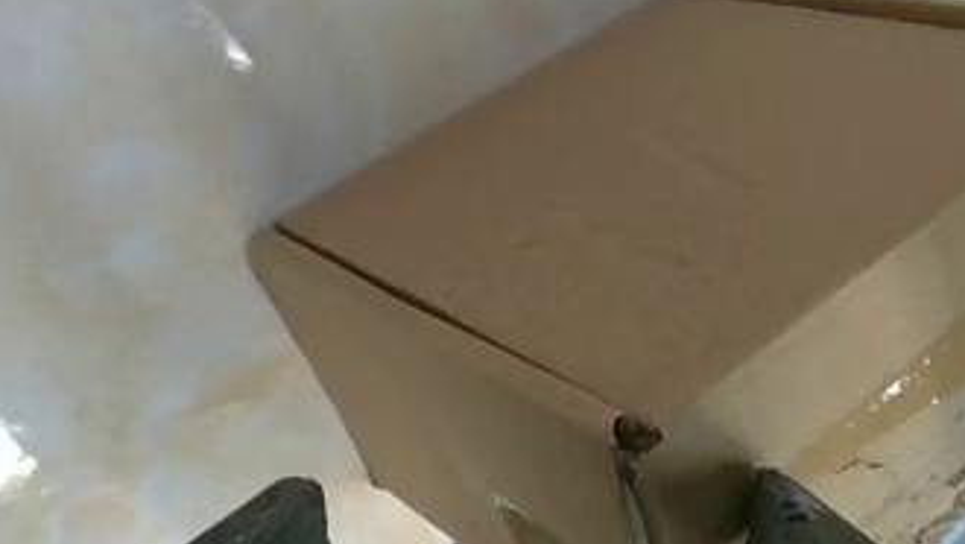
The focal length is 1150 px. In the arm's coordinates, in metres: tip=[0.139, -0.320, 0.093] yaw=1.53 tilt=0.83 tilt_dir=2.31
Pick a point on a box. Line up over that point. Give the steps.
Box: pixel (817, 232)
Where the gripper would land: (530, 505)
Error right in the image ≈ 0.040 m
Error up in the image ≈ 0.033 m
Image right, in the arm's axes = (cos(yaw), sin(yaw)) = (cos(1.53), sin(1.53)) = (0.041, 0.999)
Image up, in the arm's axes = (-sin(yaw), cos(yaw)) = (-0.999, 0.041)
Move = error right × image right + error up × image up = 0.040 × (0.041, 0.999) + 0.033 × (-0.999, 0.041) = (-0.031, 0.041) m
New position = tip + move = (0.139, -0.320) + (-0.031, 0.041) = (0.108, -0.279) m
Length of the move = √((-0.031)² + 0.041²) = 0.051 m
Lined up before moving (within 0.02 m)? 0.051 ≥ 0.02, so no
